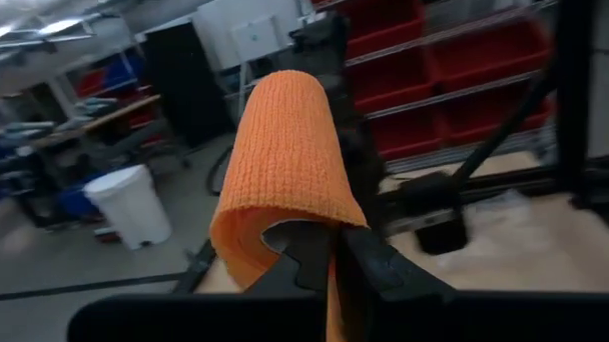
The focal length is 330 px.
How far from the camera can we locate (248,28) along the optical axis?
4.51 m

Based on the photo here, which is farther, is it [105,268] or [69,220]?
[69,220]

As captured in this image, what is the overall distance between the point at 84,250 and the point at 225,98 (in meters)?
2.86

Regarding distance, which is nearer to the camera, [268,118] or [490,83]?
[268,118]

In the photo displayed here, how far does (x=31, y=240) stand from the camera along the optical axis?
137.02 inches

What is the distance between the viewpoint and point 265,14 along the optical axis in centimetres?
439.6

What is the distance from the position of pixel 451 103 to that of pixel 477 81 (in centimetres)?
18.2

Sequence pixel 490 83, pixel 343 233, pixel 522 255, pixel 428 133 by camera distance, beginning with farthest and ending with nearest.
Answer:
pixel 428 133 → pixel 490 83 → pixel 522 255 → pixel 343 233

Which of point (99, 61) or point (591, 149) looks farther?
point (99, 61)

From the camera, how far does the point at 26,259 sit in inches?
120.78

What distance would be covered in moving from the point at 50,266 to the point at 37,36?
3771 millimetres

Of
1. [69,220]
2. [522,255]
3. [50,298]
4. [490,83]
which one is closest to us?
[522,255]

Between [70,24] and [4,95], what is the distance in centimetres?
136.6

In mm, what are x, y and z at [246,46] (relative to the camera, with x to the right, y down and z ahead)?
(-823, -1778, 4608)

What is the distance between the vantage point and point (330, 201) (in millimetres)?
95

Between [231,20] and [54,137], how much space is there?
105.96 inches

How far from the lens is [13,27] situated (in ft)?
14.40

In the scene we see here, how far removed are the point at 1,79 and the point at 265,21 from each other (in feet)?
12.52

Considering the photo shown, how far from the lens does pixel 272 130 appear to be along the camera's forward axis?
0.12 metres

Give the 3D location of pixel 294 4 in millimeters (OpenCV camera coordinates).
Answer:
(-128, -2221, 4300)

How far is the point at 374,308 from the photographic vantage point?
0.207ft

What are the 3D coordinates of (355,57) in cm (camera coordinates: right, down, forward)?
(27.6, -62.2, 177.5)

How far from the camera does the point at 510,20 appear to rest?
1.71 metres
